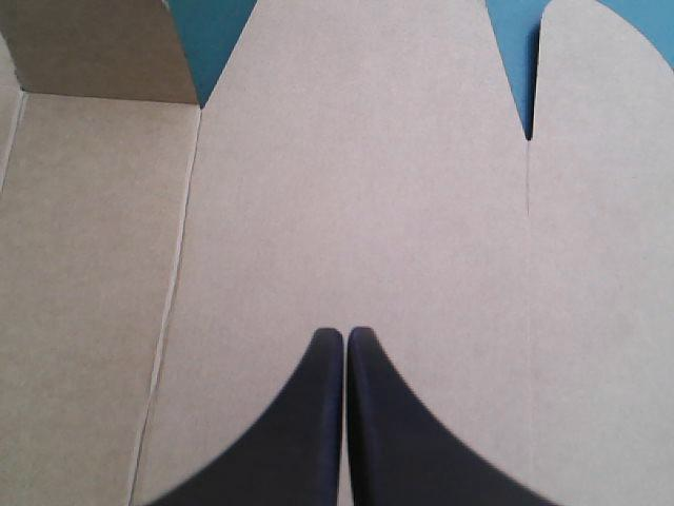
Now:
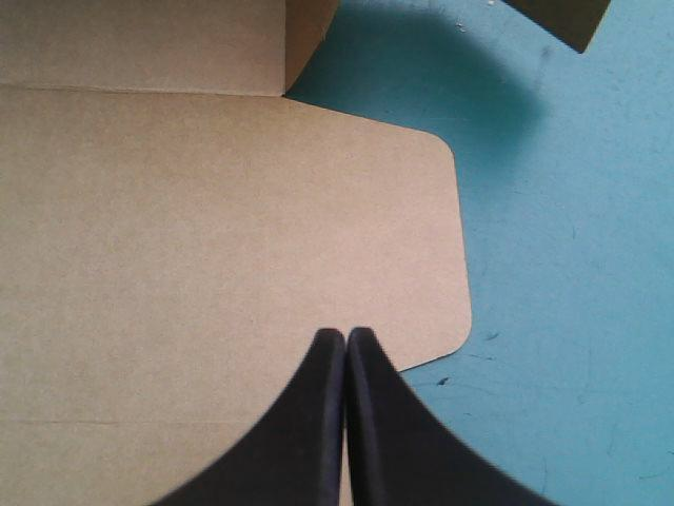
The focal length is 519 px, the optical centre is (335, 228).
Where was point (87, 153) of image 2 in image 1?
[56, 388]
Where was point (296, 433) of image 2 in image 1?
on the gripper
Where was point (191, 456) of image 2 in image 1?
out of view
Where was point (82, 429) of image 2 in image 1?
out of view
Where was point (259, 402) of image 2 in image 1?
out of view
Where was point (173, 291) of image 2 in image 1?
out of view
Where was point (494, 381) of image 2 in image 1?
out of view
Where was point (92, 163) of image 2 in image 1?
[61, 403]
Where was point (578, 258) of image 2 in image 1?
out of view
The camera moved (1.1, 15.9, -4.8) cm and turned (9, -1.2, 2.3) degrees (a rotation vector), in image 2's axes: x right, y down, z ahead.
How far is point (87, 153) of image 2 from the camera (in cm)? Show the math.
Same point in image 1: (56, 388)
Lens distortion: small
Corrected for the turn = (56, 388) rotated by (-9, 1.2, -2.3) degrees = (61, 492)
Parallax in y = 492 - 153 = 339 px
Pixels from centre = 492 - 228 = 264 px
Depth = (focal length · move down - pixels from centre · move ahead) / parallax = (519 · 15.9 - 264 · (-4.8)) / 339 = (8252.1 - (-1267.2)) / 339 = 9519.3 / 339 = 28.1 cm
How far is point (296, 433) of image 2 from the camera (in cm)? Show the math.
Same point in image 1: it moves with the camera, so can't triangulate
Estimated depth ≈ 7.7 cm
